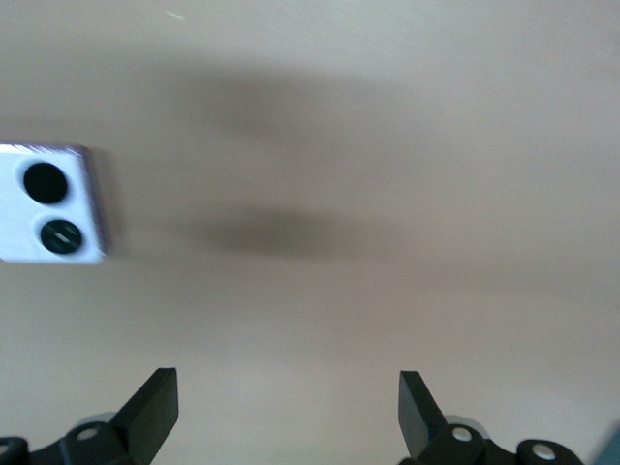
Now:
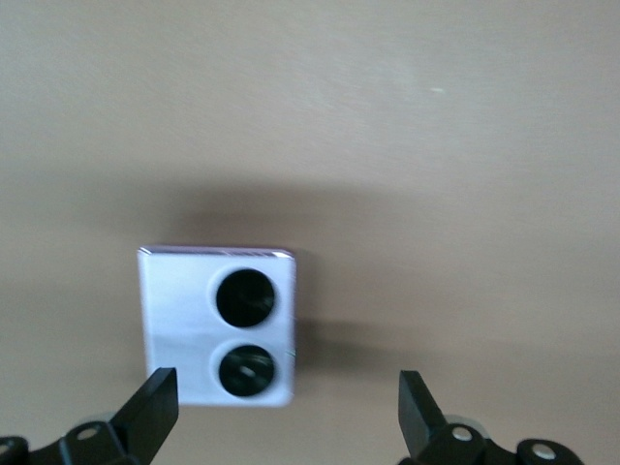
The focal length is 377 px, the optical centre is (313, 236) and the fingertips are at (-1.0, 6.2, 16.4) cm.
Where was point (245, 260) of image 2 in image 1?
[38, 154]
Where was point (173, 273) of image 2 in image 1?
out of view
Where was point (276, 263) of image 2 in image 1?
[65, 159]
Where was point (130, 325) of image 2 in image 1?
out of view
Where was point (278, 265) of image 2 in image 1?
[67, 160]
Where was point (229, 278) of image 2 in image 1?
[28, 169]
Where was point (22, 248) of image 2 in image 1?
out of view
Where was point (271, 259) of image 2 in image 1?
[61, 154]
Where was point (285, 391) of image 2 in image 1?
[95, 252]
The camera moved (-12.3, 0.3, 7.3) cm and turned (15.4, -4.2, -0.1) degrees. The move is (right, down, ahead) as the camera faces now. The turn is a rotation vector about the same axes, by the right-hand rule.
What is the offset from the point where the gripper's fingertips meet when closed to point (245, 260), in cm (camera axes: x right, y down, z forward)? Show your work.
Match in image 1: (38, 154)
Lens distortion: small
With the camera's turn undone = (38, 154) rotated by (-15.4, 4.2, 0.1) degrees = (83, 258)
Disparity in x = 83 − 245 = -162 px
Pixels from centre = 83 − 313 = -230 px
Depth = (focal length × move right − pixels from centre × move ahead) / disparity = (377 × (-12.3) − (-230) × 7.3) / (-162) = (-4637.1 − (-1679)) / (-162) = -2958.1 / (-162) = 18.3 cm
Right of the camera = (x − centre x) × depth / focal length = (245 − 313) × 18.3 / 377 = -3.3 cm
Down from the camera = (y − centre y) × depth / focal length = (260 − 236) × 18.3 / 377 = 1.2 cm
Offset = (right, down, depth) − fingertips = (-3.3, 1.2, 18.3) − (-1.0, 6.2, 16.4) = (-2.3, -5.0, 1.9) cm
Would the fingertips close on that exact spot? no
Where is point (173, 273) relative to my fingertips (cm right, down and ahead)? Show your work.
Match in image 1: out of view, so can't triangulate
Depth by eye ≈ 17.6 cm
Right of the camera = (x − centre x) × depth / focal length = (173 − 313) × 17.6 / 377 = -6.5 cm
Down from the camera = (y − centre y) × depth / focal length = (273 − 236) × 17.6 / 377 = 1.7 cm
Offset = (right, down, depth) − fingertips = (-6.5, 1.7, 17.6) − (-1.0, 6.2, 16.4) = (-5.5, -4.5, 1.2) cm
Would the fingertips close on that exact spot? no
